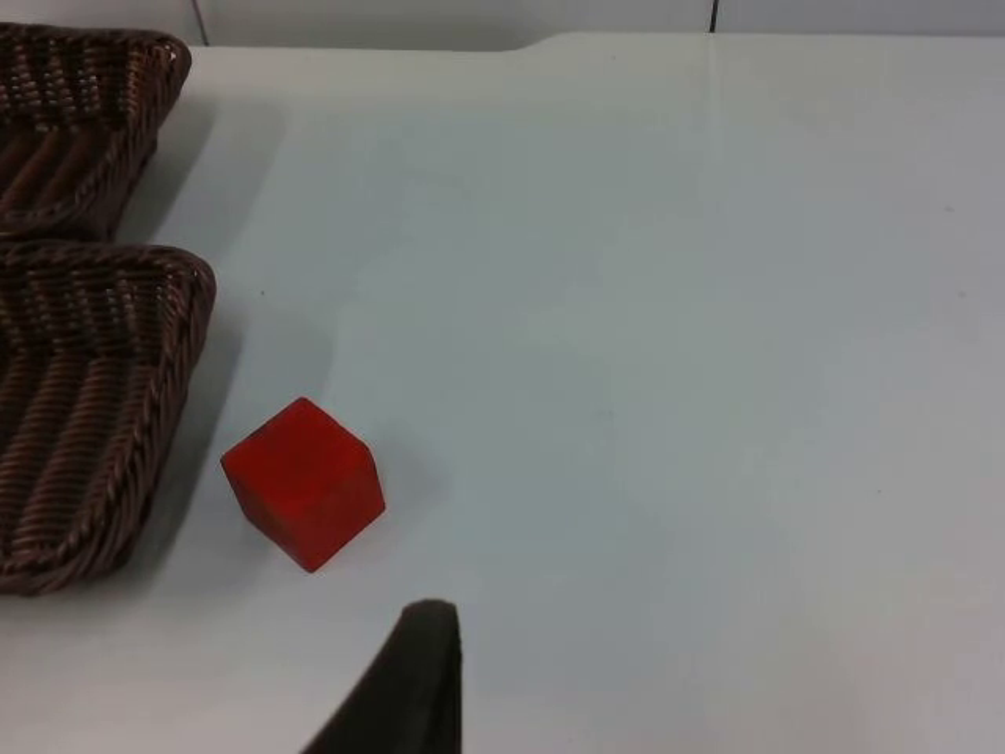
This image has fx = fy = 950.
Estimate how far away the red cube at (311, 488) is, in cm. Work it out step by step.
True span: about 6.6 cm
Endpoints: (260, 428), (353, 536)
Span in pixels = sqrt((353 - 260)^2 + (536 - 428)^2) = 143 px
Distance from the camera = focal length * true span / span in pixels = 950 * 6.6 / 143 = 43.8 cm
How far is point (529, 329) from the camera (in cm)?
53.3
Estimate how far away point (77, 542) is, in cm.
38.1
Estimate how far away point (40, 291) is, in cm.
50.2
